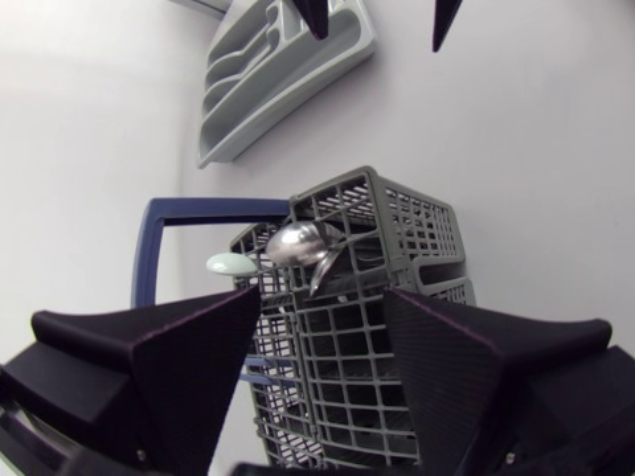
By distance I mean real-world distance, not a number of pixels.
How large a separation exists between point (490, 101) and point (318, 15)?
0.516 feet

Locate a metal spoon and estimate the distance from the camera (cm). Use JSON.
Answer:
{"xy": [300, 245], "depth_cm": 15.0}

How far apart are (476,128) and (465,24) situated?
11.4cm

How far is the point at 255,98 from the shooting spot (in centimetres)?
43.0

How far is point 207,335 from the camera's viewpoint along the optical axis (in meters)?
0.07

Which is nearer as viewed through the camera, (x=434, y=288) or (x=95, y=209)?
(x=434, y=288)

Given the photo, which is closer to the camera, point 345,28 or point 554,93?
point 554,93

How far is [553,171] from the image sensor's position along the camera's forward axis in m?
0.17

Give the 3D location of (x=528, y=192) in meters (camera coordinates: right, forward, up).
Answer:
(0.157, 0.182, 0.031)

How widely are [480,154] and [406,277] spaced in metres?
0.15

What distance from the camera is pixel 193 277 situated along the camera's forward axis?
599mm

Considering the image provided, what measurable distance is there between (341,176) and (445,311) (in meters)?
0.10

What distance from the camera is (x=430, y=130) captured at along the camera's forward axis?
0.24 meters

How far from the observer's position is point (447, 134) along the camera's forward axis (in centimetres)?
23.0

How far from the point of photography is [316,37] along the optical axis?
14.8 cm

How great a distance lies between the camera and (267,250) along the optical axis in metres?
0.15

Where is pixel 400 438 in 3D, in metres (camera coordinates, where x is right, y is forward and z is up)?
(0.040, 0.123, -0.102)

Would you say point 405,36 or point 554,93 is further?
point 405,36
